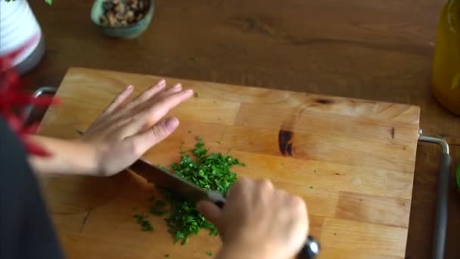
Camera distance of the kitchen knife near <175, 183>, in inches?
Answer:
36.6 inches
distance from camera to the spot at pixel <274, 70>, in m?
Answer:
1.173 meters
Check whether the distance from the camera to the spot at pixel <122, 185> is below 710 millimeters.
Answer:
no
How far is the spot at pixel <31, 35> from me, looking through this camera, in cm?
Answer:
116.3 centimeters
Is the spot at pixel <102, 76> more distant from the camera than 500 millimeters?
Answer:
yes
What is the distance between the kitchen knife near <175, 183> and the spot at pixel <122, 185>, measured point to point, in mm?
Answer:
86 millimeters
